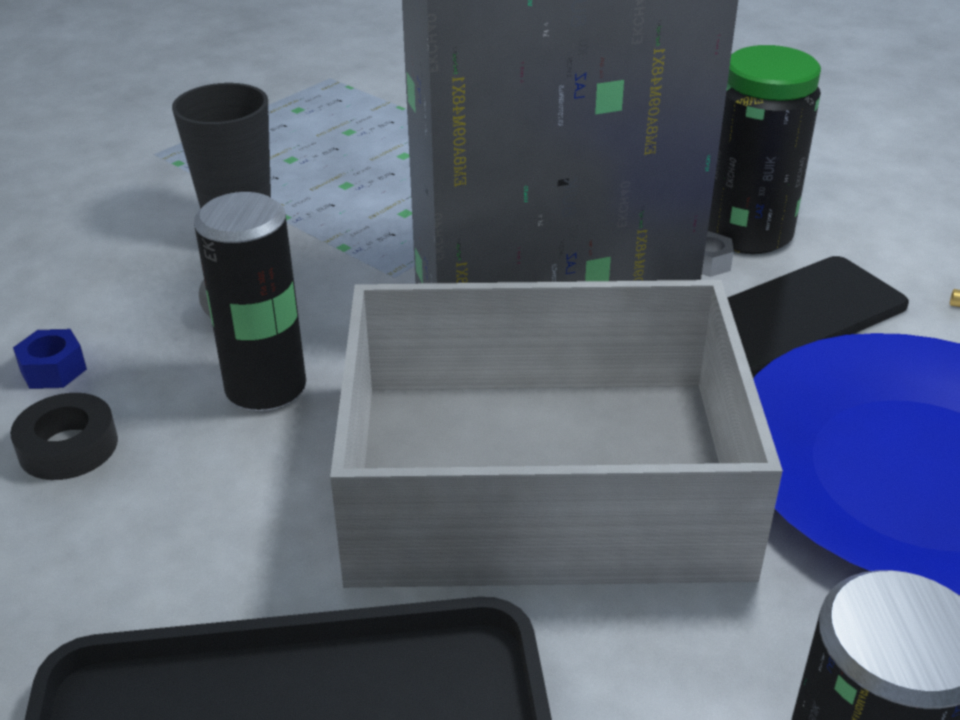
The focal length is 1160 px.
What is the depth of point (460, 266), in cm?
73.9
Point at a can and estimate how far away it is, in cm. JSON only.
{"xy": [252, 299], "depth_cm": 68.1}
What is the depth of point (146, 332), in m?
0.81
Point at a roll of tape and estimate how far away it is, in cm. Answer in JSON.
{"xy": [66, 451], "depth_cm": 68.1}
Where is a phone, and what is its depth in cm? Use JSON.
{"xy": [810, 308], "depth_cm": 81.1}
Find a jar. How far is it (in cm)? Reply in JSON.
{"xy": [764, 146], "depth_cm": 82.0}
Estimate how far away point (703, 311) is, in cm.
71.5
